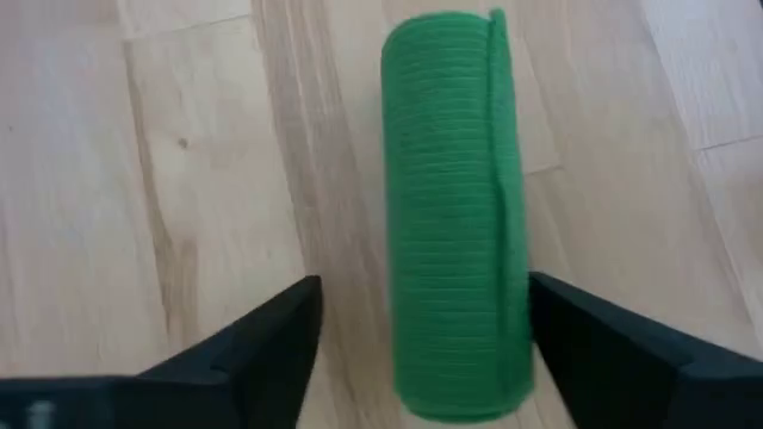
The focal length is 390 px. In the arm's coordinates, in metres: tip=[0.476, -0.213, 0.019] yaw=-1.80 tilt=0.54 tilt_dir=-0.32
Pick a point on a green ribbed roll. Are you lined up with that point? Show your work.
Green ribbed roll: pixel (459, 215)
Where the gripper would land: (420, 286)
Offset right in the image ≈ 0.006 m
Offset up in the image ≈ 0.017 m
Image right, in the arm's axes = (cos(yaw), sin(yaw)) = (cos(-1.80), sin(-1.80)) = (-0.227, -0.974)
Image up, in the arm's axes = (-sin(yaw), cos(yaw)) = (0.974, -0.227)
Move = offset right * image right + offset up * image up = 0.006 * (-0.227, -0.974) + 0.017 * (0.974, -0.227) = (0.015, -0.010) m
New position = tip + move = (0.476, -0.213) + (0.015, -0.010) = (0.491, -0.223) m
Length of the move = sqrt(0.015^2 + (-0.010)^2) = 0.018 m
Lined up (within 0.02 m)? 0.018 < 0.02, so yes
